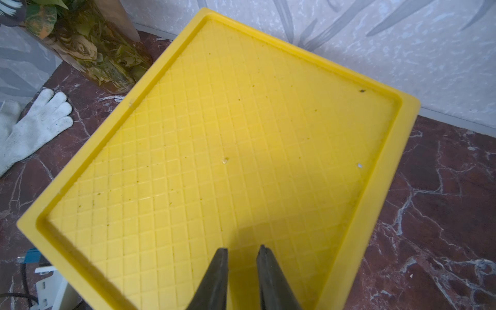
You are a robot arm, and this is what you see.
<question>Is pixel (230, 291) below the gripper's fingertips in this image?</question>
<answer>yes</answer>
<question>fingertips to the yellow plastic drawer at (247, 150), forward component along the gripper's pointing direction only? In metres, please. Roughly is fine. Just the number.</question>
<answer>0.05</answer>
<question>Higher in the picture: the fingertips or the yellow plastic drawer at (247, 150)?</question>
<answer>the yellow plastic drawer at (247, 150)</answer>
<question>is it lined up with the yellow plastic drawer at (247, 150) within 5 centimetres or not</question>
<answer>yes</answer>
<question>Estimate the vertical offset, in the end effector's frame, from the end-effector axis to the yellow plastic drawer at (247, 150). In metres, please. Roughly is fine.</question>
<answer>0.04 up</answer>
